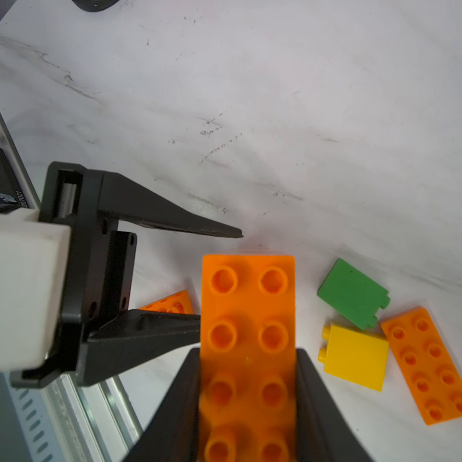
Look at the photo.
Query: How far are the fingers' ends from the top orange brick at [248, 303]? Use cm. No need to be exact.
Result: 3
